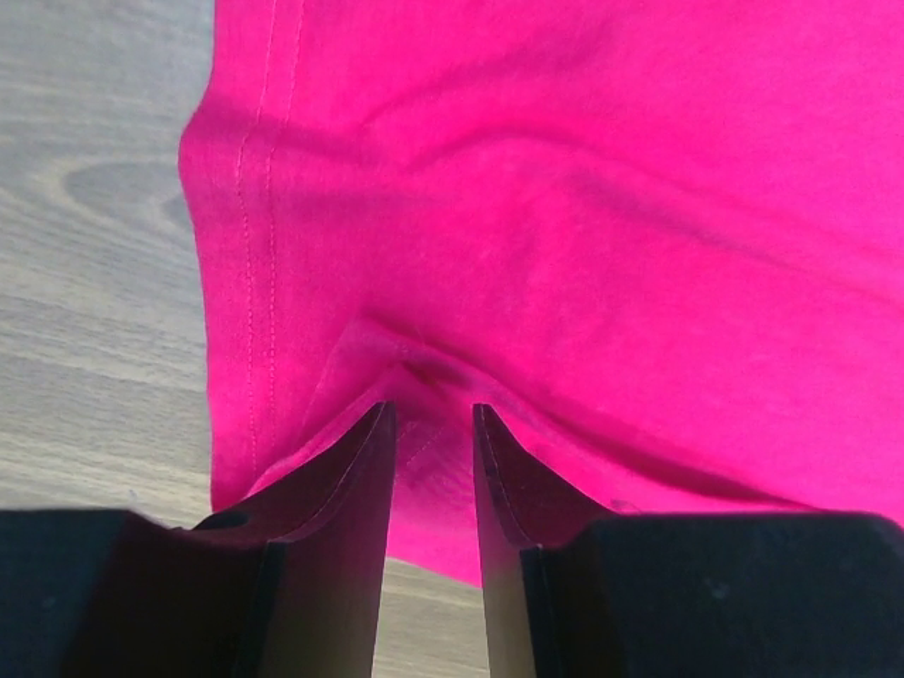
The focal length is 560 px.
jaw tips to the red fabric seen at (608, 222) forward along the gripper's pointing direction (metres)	0.041
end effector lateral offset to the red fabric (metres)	right: 0.048
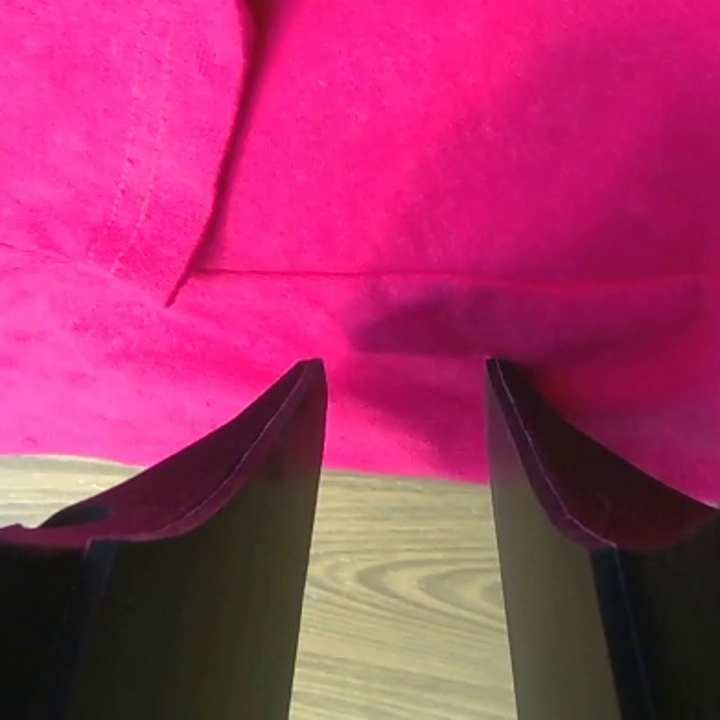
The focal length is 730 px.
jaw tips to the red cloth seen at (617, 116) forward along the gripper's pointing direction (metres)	0.012
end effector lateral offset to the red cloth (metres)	right: 0.035
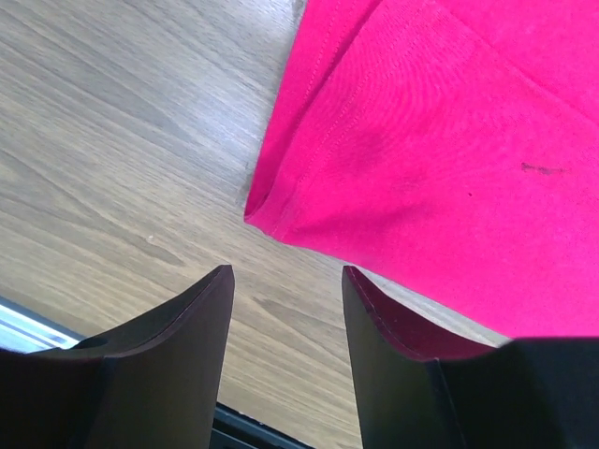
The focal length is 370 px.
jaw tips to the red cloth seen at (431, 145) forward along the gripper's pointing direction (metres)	0.068
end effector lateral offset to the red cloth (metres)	right: 0.072
